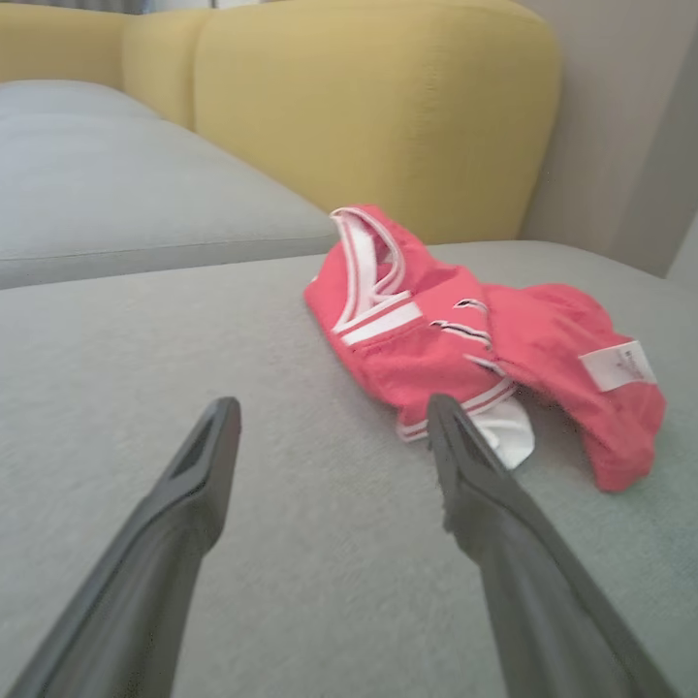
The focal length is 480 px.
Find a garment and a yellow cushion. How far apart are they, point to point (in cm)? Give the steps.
Garment: at (430, 331), depth ~ 27.0 cm
Yellow cushion: at (163, 32), depth ~ 162.3 cm
Gap in the image plane ~ 132.3 cm
Depth gap = 162.3 - 27.0 = 135.3 cm
Distance = sqrt(gap in the image plane**2 + depth gap**2) = sqrt(132.3**2 + 135.3**2) = 189.2 cm
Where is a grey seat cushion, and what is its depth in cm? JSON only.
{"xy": [8, 403], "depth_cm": 26.1}
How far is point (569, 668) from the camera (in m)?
0.053
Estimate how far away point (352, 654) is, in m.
0.183
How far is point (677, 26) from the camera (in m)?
0.621
